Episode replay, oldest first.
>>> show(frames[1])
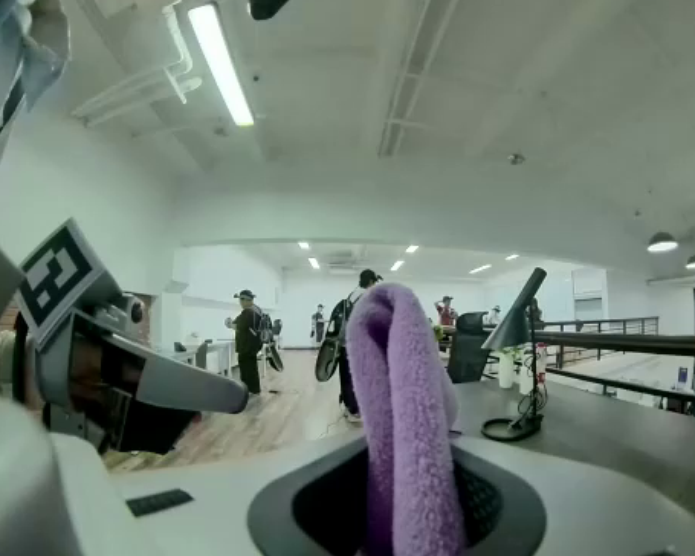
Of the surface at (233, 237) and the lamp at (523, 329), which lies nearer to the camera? the lamp at (523, 329)
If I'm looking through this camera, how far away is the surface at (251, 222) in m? 3.01 metres
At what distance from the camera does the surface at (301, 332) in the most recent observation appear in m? 5.86 metres
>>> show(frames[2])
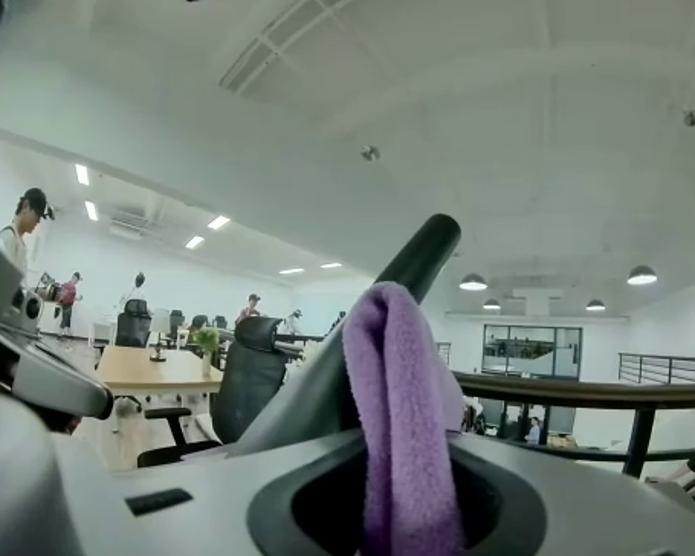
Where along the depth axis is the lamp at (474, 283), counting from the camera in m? 3.59 metres
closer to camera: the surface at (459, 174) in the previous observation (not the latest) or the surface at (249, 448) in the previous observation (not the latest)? the surface at (249, 448) in the previous observation (not the latest)
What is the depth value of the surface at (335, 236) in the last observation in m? 3.34 metres
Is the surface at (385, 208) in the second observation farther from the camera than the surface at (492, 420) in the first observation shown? yes
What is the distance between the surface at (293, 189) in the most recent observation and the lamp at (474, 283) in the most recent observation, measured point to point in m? 3.15 metres
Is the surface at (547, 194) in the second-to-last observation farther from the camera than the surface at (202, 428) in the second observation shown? yes
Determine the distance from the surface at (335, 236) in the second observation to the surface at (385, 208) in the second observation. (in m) 1.08 metres
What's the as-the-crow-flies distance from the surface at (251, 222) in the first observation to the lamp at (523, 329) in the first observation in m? 3.16 metres
